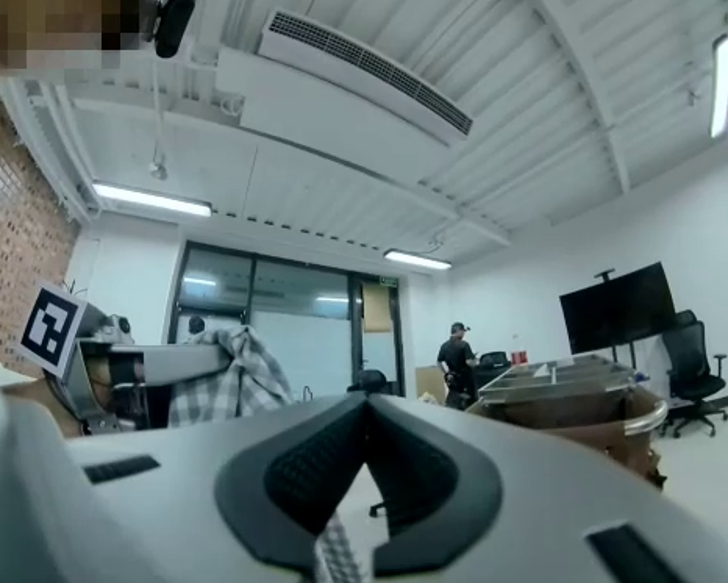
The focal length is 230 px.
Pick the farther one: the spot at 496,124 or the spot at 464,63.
the spot at 496,124
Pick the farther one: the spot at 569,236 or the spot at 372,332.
the spot at 372,332
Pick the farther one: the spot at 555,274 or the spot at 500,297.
the spot at 500,297
